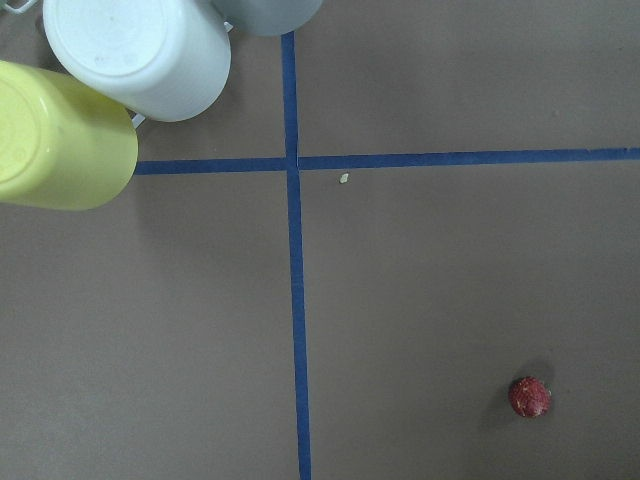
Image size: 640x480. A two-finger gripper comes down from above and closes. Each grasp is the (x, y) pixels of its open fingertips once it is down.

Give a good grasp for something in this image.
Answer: [[501, 365], [539, 417]]

